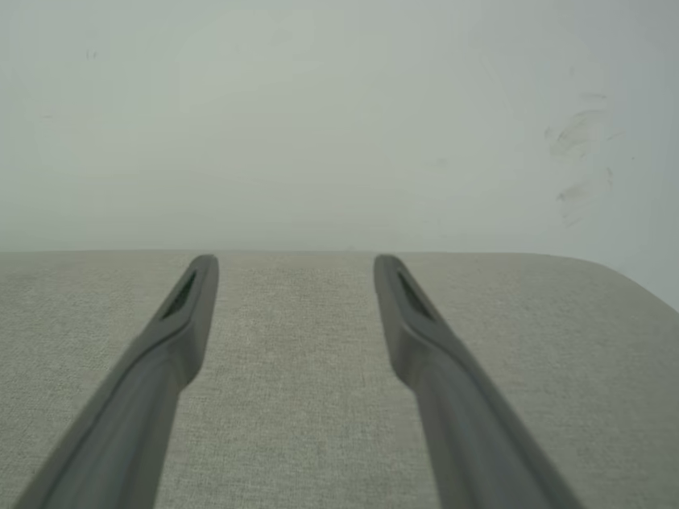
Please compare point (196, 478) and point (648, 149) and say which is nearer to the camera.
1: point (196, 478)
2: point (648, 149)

1

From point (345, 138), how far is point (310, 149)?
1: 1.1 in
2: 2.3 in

2

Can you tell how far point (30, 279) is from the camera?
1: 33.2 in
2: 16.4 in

2

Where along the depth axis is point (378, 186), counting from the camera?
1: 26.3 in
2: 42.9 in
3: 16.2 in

1

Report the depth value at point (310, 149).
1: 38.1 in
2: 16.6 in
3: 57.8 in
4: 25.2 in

4

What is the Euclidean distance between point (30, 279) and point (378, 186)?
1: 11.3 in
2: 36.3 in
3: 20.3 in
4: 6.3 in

3

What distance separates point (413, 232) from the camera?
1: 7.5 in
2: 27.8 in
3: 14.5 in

2

